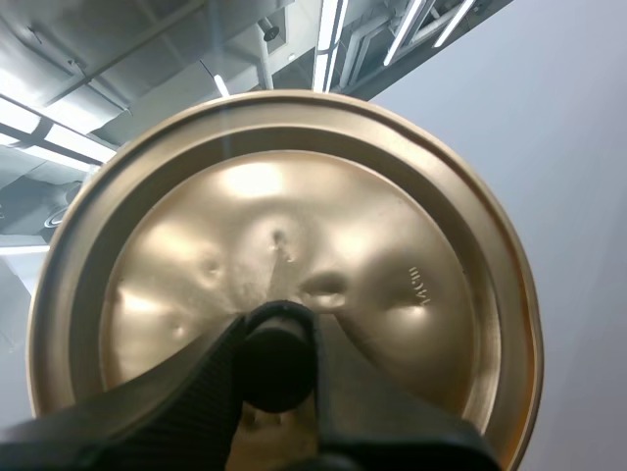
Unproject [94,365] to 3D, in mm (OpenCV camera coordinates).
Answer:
(-83, 48, 138)

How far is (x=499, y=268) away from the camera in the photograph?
12.9cm

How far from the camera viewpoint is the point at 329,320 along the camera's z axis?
4.79 inches

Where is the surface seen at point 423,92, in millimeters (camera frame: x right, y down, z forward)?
(156, -215, 575)

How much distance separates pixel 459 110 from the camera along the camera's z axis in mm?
574

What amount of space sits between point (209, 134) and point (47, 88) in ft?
9.546

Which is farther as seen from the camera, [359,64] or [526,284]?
[359,64]

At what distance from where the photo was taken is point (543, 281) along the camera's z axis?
0.564 meters

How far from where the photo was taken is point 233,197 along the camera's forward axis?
0.461 feet

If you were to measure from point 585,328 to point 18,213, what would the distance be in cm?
350.6

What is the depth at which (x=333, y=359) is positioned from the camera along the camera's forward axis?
0.089 metres

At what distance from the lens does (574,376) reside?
565 millimetres

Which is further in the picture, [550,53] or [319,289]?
[550,53]

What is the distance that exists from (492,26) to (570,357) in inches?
20.19

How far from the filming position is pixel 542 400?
1.852ft

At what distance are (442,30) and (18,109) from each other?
9.949ft
